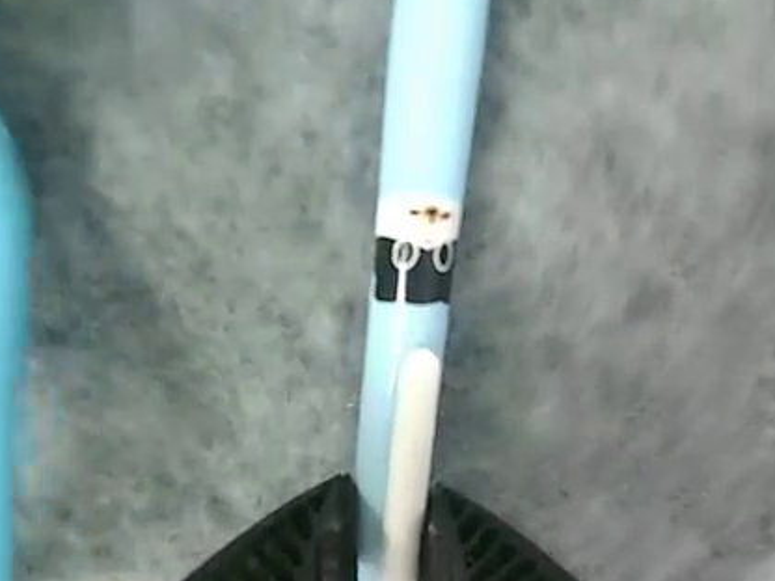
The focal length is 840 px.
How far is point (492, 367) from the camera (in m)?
0.122
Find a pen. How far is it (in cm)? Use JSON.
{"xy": [427, 114], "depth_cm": 10.1}
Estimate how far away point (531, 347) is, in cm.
12.1
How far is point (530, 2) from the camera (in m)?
0.106
